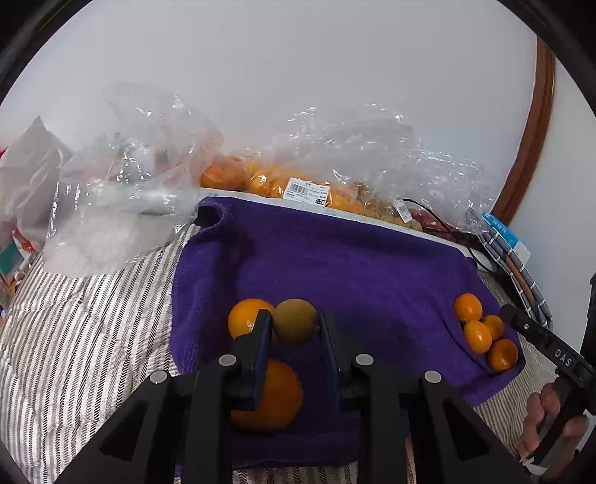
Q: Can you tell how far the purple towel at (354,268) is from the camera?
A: About 23.5 centimeters.
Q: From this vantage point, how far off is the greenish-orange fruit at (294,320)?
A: About 11.4 centimeters.
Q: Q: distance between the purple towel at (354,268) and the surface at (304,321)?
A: About 13.5 centimeters.
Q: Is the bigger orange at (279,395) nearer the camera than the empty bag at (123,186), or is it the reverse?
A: The bigger orange.
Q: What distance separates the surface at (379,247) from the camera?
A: About 26.0 centimeters.
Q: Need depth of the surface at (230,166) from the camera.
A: About 30.1 centimeters.
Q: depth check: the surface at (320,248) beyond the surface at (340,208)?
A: No.
